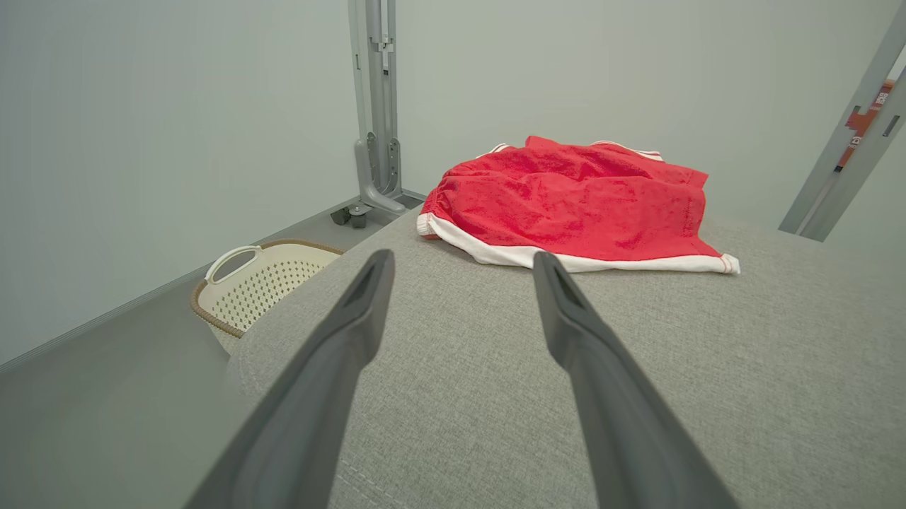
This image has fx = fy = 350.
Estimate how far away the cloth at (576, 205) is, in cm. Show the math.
Real size ≈ 29.0 cm
Edges: (428, 195), (702, 214)
Apparent size = √((702 - 428)² + (214 - 195)²) = 275 px
Depth = focal length × real size / apparent size = 350 × 29.0 / 275 = 36.9 cm
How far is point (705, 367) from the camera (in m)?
0.232
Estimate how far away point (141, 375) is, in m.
0.528
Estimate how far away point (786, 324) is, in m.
0.263
